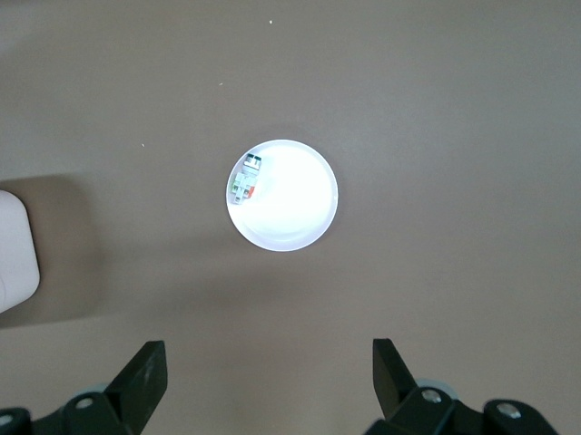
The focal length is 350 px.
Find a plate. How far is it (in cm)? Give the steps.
Pixel: (289, 210)
Edge pixels: (226, 195), (338, 195)
Size in pixels = 338 - 226 = 112 px
True size: about 18.4 cm
Depth = focal length * true size / size in pixels = 350 * 18.4 / 112 = 57.5 cm
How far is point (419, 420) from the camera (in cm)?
9.3
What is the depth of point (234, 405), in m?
0.634
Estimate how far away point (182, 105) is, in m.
0.583
